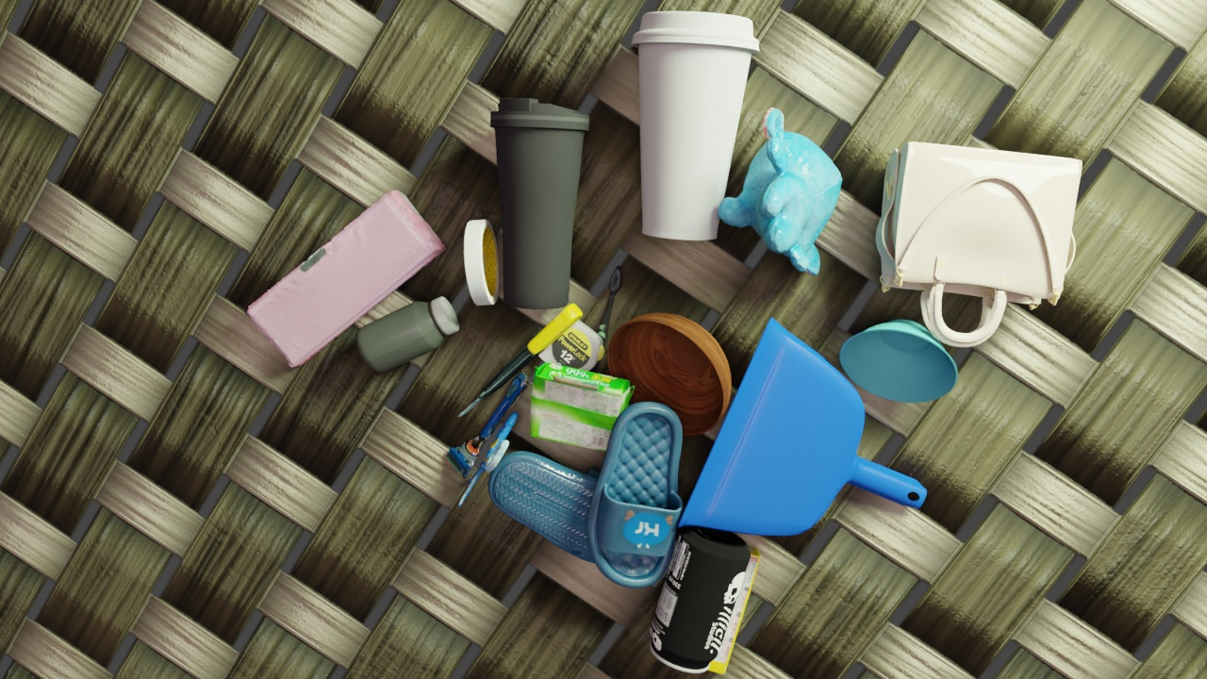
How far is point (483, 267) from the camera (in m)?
0.95
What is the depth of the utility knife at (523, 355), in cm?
98.7
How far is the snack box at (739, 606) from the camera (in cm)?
101.4
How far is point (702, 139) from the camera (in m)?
0.85
